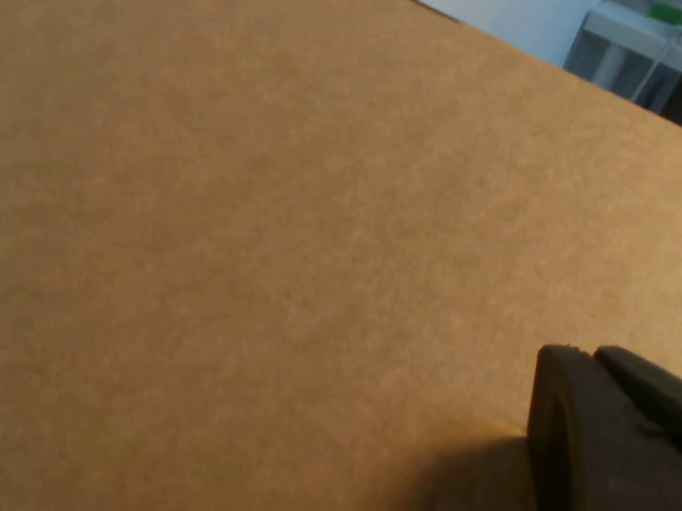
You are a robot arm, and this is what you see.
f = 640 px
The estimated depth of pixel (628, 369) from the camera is 4 inches.
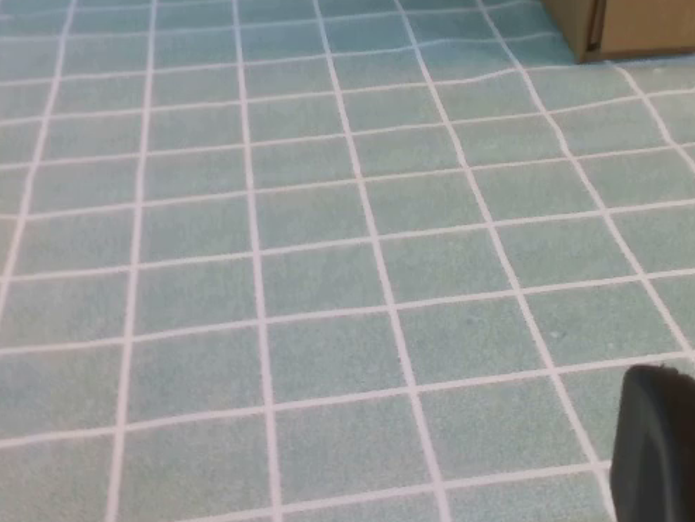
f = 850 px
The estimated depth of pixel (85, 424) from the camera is 11 inches.
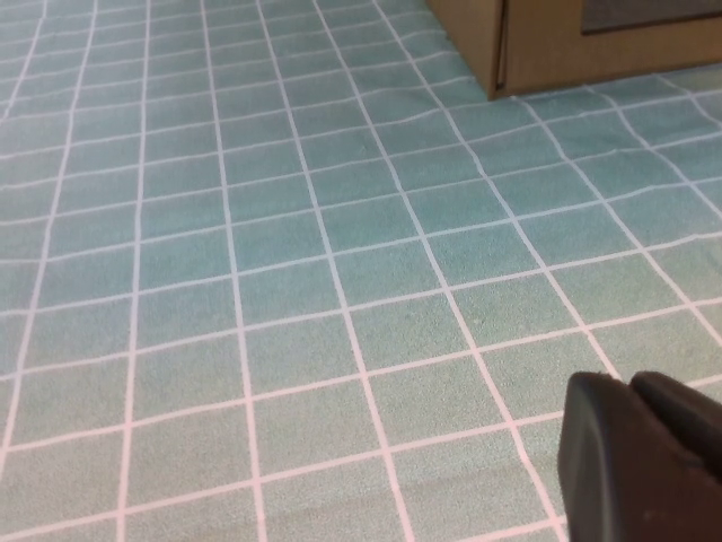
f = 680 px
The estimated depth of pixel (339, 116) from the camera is 17 inches.
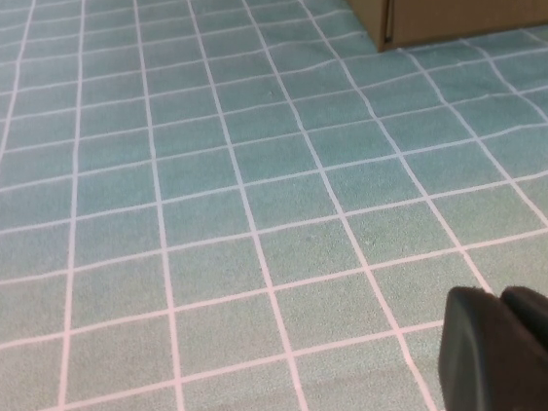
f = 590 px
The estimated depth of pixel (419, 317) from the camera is 10 inches.
